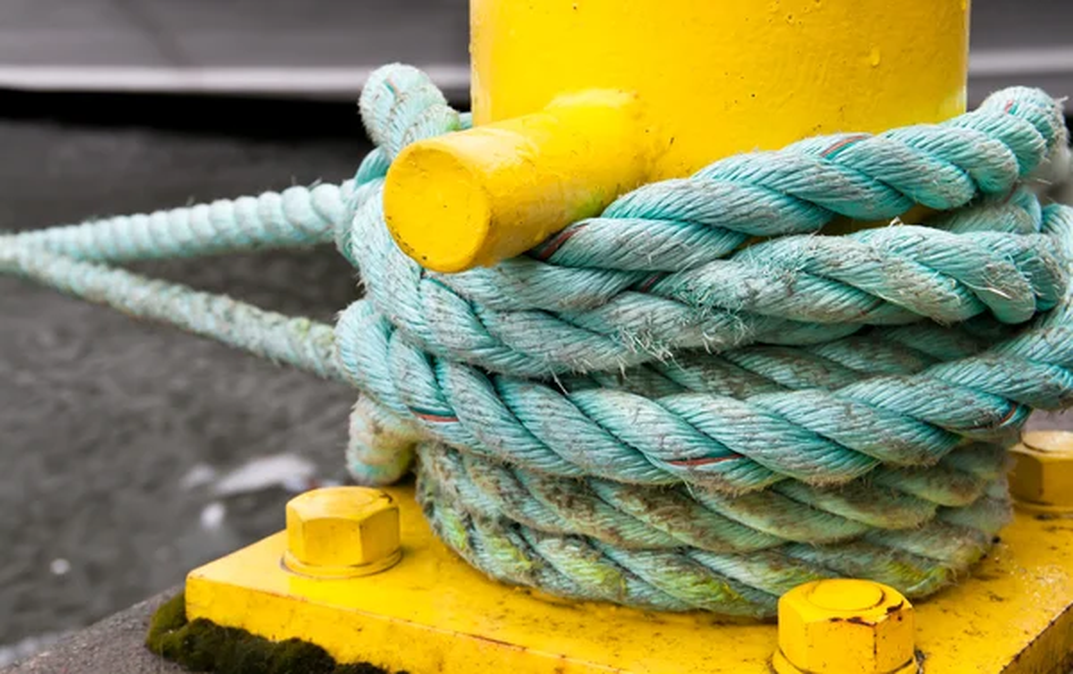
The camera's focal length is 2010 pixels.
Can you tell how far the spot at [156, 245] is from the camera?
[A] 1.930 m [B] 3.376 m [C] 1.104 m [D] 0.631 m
C

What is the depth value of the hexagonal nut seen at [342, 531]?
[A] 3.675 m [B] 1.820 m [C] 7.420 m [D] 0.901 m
D

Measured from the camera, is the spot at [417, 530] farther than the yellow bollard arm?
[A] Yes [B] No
A

